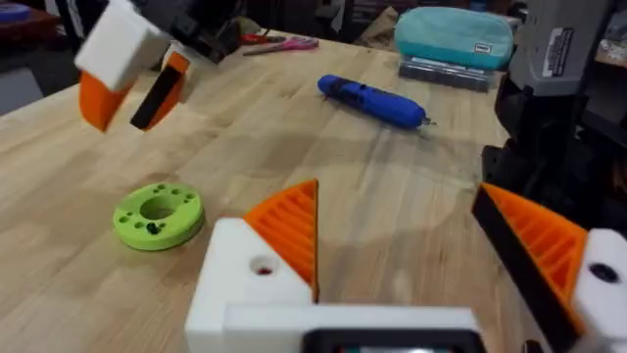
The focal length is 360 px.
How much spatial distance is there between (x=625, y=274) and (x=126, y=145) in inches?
20.87

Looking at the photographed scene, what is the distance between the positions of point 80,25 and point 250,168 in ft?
8.39

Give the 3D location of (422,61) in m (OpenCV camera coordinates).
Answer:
(0.236, -0.250, 0.752)

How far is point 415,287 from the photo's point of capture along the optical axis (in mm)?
346

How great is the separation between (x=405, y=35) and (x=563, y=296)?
0.73 metres

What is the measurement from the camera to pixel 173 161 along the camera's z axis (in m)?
0.48

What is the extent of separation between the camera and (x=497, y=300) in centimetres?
34.2

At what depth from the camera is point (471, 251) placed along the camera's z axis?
388mm

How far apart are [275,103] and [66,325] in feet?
1.46

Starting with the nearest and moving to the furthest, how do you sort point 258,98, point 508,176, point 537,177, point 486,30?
point 537,177, point 508,176, point 258,98, point 486,30

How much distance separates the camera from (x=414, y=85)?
0.74m

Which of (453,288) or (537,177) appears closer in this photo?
(453,288)

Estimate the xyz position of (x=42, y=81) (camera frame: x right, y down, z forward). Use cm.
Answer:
(-189.8, -69.4, 252.2)

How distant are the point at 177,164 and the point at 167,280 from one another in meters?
0.19

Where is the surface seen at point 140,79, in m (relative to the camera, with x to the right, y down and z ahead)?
(-0.320, -0.188, 0.671)

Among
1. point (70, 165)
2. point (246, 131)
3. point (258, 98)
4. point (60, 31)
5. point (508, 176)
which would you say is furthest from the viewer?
point (60, 31)

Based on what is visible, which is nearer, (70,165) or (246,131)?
(70,165)

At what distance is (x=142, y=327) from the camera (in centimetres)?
29.4

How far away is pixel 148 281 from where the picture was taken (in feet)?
1.07

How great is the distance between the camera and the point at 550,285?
12.7 cm

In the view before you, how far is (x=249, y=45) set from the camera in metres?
0.86

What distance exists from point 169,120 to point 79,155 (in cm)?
13.8

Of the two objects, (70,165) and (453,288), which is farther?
(70,165)
